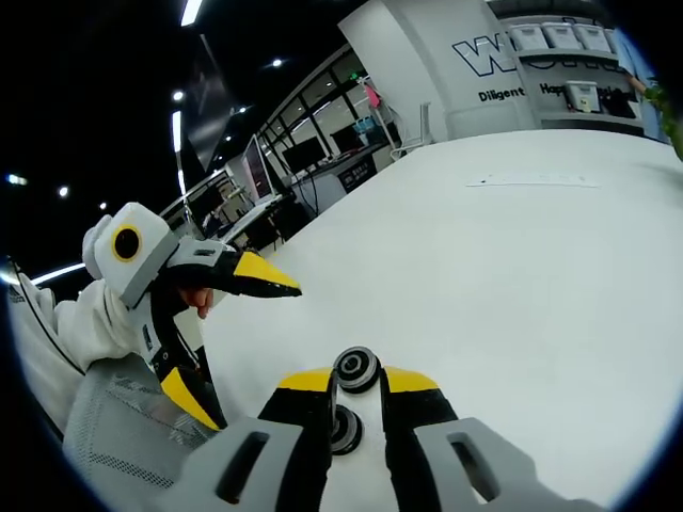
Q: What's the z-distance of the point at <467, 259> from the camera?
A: 9.8 inches
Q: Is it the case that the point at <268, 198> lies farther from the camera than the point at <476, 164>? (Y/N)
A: Y
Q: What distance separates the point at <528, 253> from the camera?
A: 8.0 inches
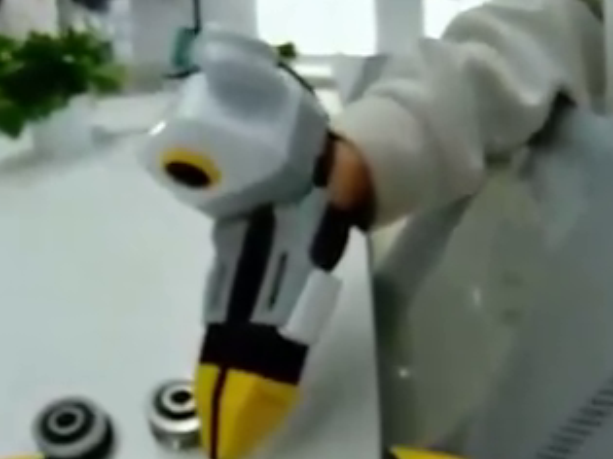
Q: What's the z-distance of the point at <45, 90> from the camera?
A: 26.4 inches
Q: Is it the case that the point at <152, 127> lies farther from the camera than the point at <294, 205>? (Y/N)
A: Y
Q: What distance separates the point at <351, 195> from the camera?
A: 8.1 inches
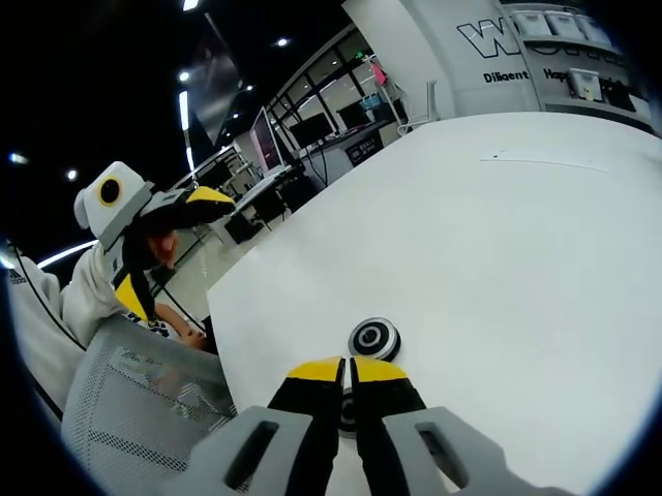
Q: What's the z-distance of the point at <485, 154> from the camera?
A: 14.3 inches
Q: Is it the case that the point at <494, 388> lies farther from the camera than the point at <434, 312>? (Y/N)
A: N
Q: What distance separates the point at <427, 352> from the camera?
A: 6.0 inches
